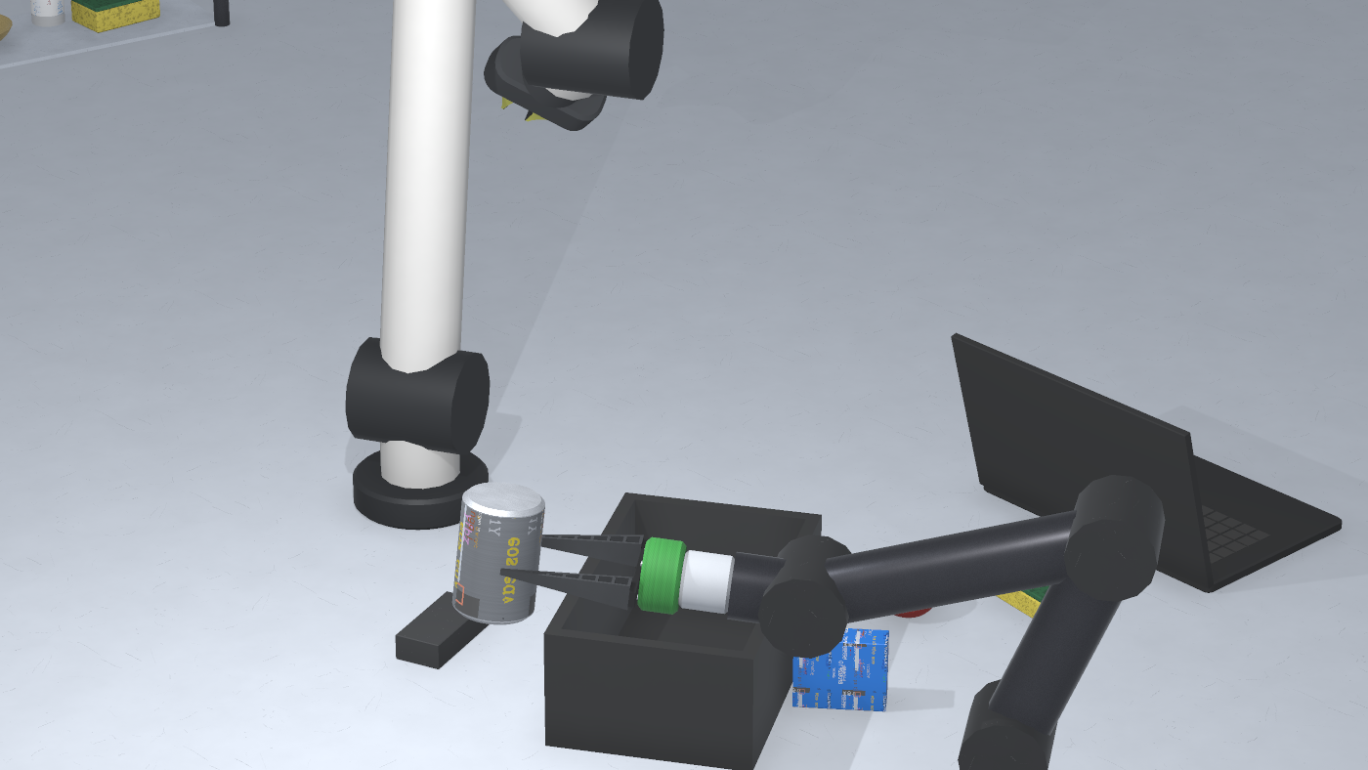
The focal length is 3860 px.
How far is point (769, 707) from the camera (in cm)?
364.1
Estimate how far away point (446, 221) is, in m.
3.96
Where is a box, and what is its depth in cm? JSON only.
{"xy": [845, 674], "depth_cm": 368.0}
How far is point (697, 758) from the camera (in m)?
3.60
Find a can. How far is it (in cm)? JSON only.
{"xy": [493, 546], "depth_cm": 340.0}
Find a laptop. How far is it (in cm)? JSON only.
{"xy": [1099, 436], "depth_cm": 389.9}
